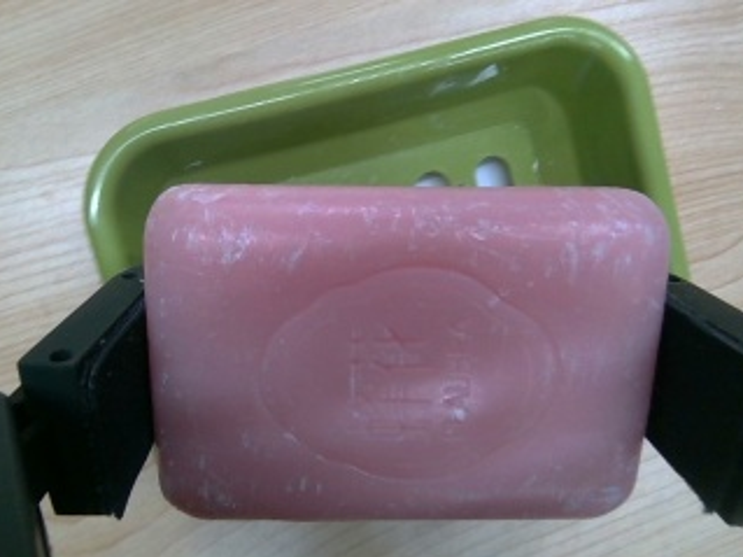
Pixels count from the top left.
(1) If the green soap dish @ (527,94) stays put, which way does the pink soap bar @ (404,332) go to reach it, right or left?
(A) right
(B) left
Solution: (A) right
(2) Relative to the green soap dish @ (527,94), is the pink soap bar @ (404,332) farther from or closer to the camera?
(A) closer
(B) farther
Solution: (A) closer
(3) Picture-wise, does getting the green soap dish @ (527,94) to the pink soap bar @ (404,332) require moving it down or up?
(A) up
(B) down
Solution: (B) down
(4) If the fingers spread to 0.073 m, is the pink soap bar @ (404,332) too wide for them?
(A) No
(B) Yes
Solution: (A) No
